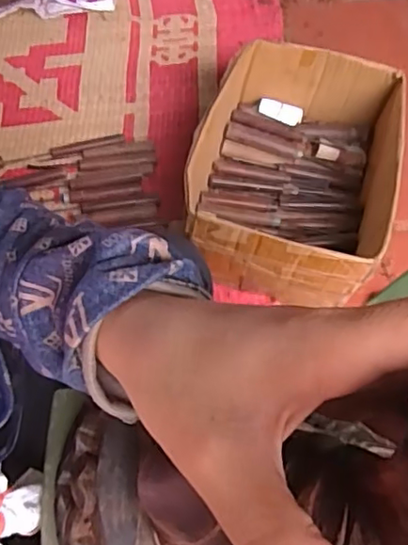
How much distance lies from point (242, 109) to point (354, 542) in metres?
0.791

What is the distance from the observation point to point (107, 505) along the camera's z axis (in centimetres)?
33.5

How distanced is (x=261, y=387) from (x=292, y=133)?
752mm

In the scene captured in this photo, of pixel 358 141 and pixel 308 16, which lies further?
pixel 308 16

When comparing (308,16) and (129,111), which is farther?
(308,16)

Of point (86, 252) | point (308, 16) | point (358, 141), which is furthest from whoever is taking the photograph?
point (308, 16)

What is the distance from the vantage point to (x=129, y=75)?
966 millimetres

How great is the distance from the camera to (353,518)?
179mm

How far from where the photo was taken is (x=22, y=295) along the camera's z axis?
26.8 centimetres

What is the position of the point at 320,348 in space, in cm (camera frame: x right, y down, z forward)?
(3.1, 2.0, 16.9)

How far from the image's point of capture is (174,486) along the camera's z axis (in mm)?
266

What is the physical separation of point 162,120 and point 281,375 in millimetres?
828

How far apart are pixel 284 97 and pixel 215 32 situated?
0.824ft

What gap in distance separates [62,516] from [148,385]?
0.274 meters

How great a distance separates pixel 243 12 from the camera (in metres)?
1.057

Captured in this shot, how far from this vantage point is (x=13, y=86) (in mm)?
906

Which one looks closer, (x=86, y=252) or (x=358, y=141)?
(x=86, y=252)

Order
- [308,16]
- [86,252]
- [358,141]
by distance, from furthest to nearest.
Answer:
1. [308,16]
2. [358,141]
3. [86,252]

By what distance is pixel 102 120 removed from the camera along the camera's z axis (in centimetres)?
92.2

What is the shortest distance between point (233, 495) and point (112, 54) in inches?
36.66

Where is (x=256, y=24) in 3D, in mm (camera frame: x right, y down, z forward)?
(89, -449, 1036)

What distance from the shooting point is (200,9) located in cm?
105.8

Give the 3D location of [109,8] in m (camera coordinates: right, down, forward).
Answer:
(-0.172, -0.477, 1.004)
